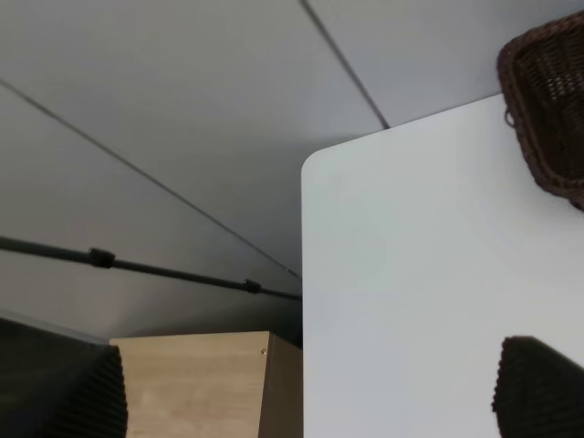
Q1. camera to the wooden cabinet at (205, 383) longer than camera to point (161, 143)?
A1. Yes

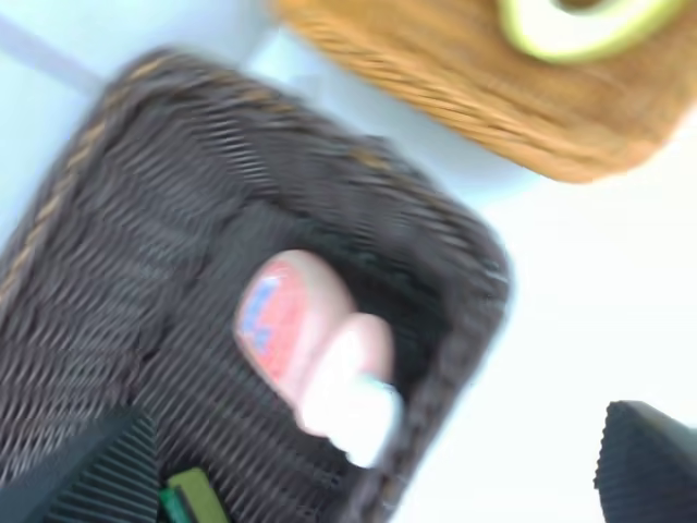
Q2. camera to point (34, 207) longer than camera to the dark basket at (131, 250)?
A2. No

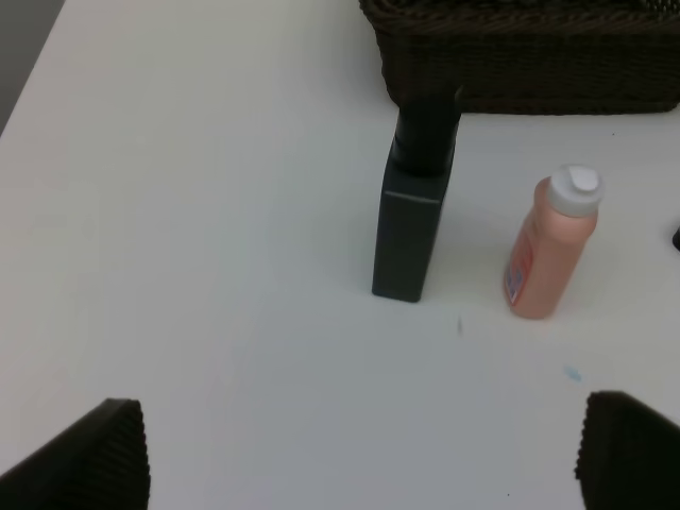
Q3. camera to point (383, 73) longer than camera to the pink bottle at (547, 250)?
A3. Yes

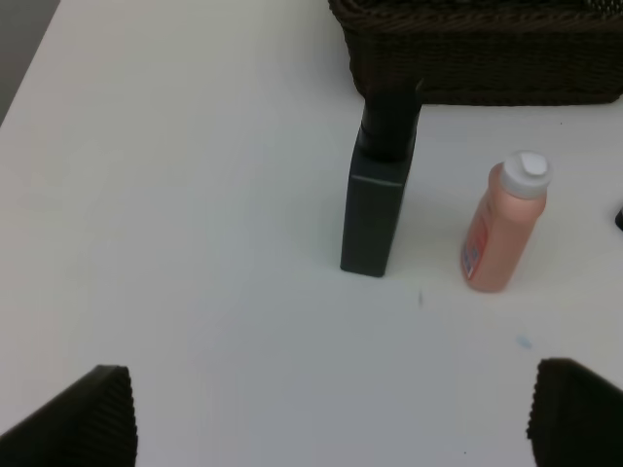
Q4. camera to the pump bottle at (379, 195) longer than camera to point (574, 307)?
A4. No

